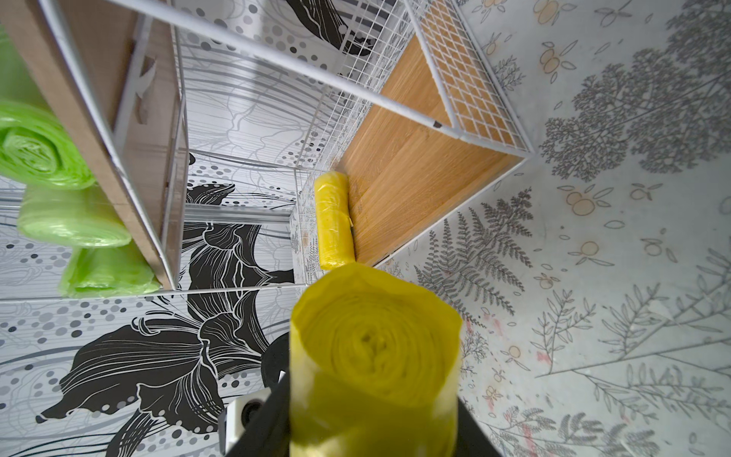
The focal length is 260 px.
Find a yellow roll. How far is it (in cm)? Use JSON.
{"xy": [331, 184], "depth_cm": 39.4}
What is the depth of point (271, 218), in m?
0.804
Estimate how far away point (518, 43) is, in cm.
19.6
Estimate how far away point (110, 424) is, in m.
0.498
